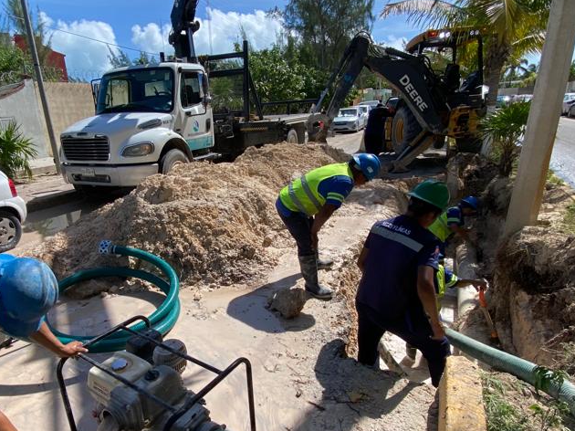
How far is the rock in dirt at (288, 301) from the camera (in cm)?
405.1
